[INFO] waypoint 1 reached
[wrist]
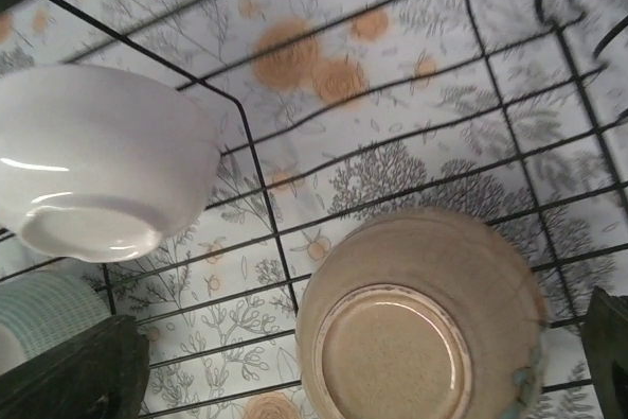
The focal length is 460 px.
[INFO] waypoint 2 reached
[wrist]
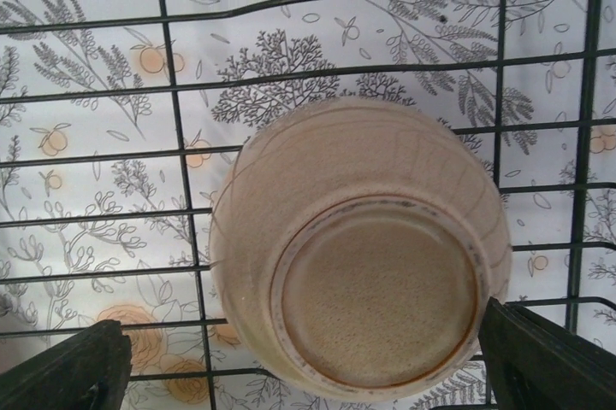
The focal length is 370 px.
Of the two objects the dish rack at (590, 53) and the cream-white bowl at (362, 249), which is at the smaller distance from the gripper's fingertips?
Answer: the cream-white bowl
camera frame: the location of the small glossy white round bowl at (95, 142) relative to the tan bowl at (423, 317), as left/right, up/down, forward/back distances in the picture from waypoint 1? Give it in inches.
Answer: 5.0 inches to the left / 2.5 inches up / 0.8 inches forward
